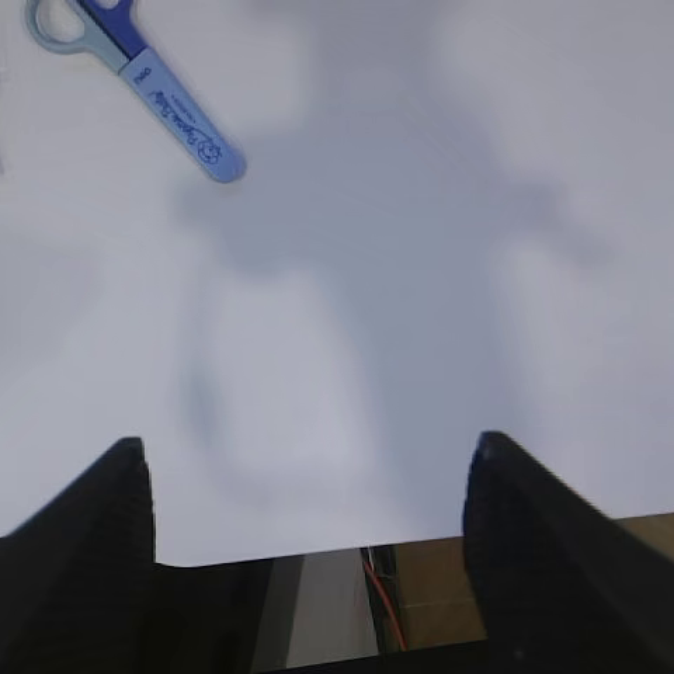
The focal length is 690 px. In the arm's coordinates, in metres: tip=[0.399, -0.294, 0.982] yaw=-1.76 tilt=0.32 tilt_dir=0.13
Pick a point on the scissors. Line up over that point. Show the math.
Scissors: at (110, 38)
Where the gripper would land: (341, 313)
Offset right in the image ≈ -0.104 m
Offset up in the image ≈ 0.123 m
Image right, in the arm's axes = (cos(yaw), sin(yaw)) = (cos(-1.76), sin(-1.76)) = (-0.188, -0.982)
Image up, in the arm's axes = (-sin(yaw), cos(yaw)) = (0.982, -0.188)
Move = offset right × image right + offset up × image up = -0.104 × (-0.188, -0.982) + 0.123 × (0.982, -0.188) = (0.140, 0.079) m
Goal = tip + move = (0.399, -0.294) + (0.140, 0.079) = (0.539, -0.215) m
Distance to move = √(0.140² + 0.079²) = 0.161 m
Already lined up (within 0.02 m)? 0.161 ≥ 0.02, so no
